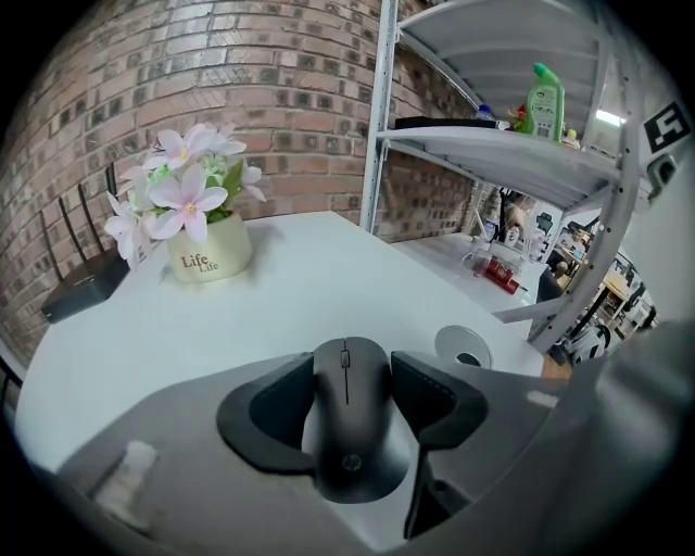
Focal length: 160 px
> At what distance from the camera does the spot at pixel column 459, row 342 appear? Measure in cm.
14.1 centimetres.
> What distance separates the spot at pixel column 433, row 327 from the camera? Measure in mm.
159 millimetres.
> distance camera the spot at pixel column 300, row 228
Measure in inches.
14.4 inches.
